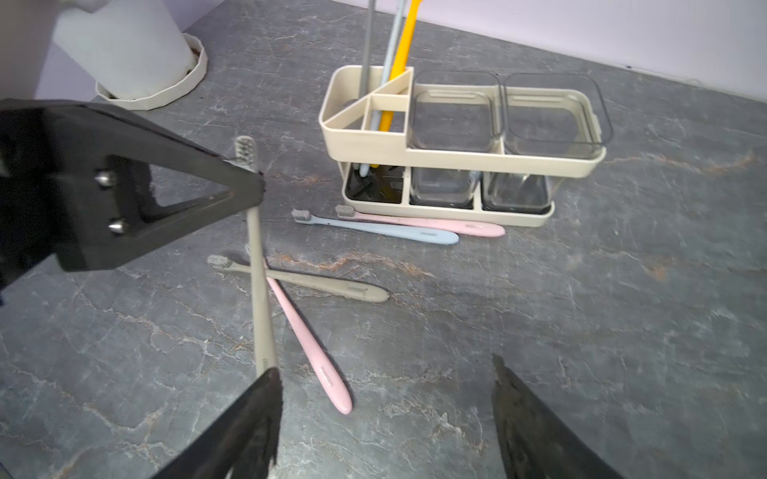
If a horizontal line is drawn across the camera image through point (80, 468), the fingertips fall above it.
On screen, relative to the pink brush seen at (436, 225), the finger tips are lower.
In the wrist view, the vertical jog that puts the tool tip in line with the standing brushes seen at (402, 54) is 11.1 centimeters up.
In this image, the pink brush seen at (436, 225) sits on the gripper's right.
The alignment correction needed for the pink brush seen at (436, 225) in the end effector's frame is 5.3 centimeters to the right and 3.6 centimeters down.
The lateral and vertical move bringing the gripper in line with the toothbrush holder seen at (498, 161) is 9.1 centimeters to the right and 3.9 centimeters up.
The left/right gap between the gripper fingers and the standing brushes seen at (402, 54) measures 1.1 centimeters to the right.
